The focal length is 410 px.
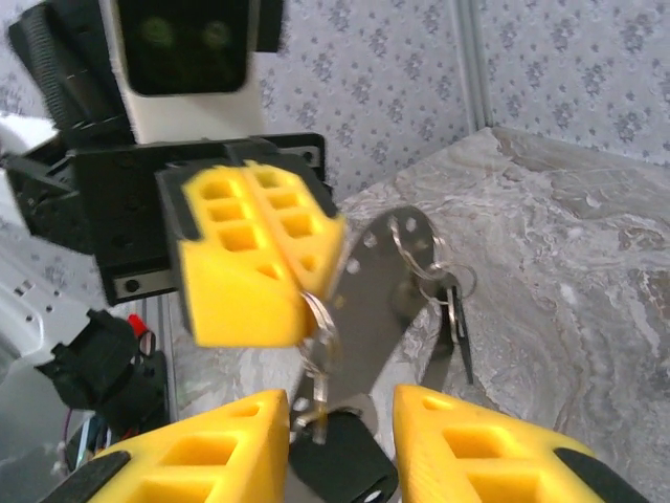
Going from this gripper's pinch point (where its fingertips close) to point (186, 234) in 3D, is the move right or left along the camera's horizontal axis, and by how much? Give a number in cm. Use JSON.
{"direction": "left", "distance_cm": 4.2}

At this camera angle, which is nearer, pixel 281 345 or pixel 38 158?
pixel 281 345

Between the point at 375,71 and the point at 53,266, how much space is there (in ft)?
2.181

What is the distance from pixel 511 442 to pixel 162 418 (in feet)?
1.670

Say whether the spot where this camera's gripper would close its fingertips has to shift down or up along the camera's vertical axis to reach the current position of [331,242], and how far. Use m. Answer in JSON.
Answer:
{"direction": "up", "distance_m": 0.038}

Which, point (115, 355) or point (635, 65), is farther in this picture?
point (635, 65)

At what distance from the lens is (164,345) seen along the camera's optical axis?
0.609m

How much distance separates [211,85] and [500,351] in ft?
1.239

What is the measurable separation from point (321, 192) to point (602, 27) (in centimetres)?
64.8

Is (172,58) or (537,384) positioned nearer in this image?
(172,58)

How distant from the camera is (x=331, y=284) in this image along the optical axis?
0.381ft

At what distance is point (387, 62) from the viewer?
76.6cm

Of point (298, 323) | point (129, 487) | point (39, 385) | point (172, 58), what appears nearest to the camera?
point (129, 487)

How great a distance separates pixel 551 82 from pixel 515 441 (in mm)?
779

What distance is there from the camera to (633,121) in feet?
1.942

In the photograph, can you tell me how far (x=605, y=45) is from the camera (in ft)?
1.898

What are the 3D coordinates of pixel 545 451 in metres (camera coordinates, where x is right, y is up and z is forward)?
(0.032, -0.031, 0.062)

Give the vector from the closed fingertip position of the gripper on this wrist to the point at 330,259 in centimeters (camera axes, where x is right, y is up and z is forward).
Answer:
(-0.3, 3.3, 2.3)

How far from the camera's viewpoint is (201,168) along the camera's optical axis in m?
0.138

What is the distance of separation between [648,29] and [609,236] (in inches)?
10.91

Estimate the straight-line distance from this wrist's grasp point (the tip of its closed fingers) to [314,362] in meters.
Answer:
0.018

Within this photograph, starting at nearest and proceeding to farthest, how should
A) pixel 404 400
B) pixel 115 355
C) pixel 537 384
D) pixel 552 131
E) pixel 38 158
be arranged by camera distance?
pixel 404 400 → pixel 38 158 → pixel 537 384 → pixel 115 355 → pixel 552 131

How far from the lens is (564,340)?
400mm

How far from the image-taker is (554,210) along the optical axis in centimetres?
56.1

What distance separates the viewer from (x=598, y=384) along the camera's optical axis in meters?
0.356

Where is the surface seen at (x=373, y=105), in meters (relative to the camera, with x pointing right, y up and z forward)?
(0.071, 0.284, 0.790)

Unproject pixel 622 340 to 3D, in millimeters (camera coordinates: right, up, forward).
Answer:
(268, -83, 380)
